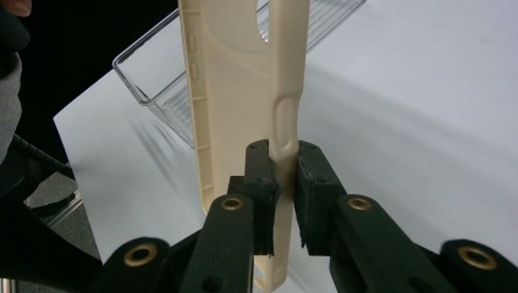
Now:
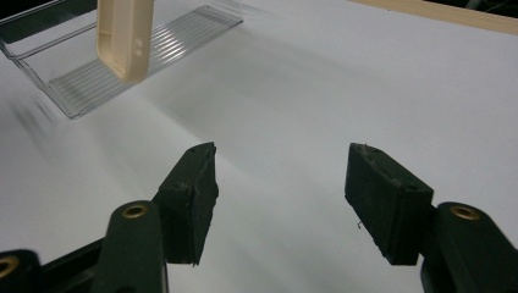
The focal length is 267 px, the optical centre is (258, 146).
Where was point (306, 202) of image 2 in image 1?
out of view
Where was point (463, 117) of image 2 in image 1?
out of view
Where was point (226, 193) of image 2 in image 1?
hidden
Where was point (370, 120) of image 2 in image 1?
out of view
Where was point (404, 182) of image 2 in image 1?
on the gripper
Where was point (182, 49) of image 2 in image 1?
hidden
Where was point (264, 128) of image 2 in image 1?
[439, 167]
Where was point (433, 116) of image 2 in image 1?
out of view
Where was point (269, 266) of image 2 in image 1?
out of view
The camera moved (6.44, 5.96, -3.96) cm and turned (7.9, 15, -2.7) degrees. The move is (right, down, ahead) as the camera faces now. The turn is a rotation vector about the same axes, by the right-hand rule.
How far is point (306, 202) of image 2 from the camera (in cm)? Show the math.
Same point in image 1: out of view, so can't triangulate
Depth by eye ≈ 18.6 cm
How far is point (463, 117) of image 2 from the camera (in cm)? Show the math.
Same point in image 1: out of view, so can't triangulate
Depth by eye ≈ 21.9 cm
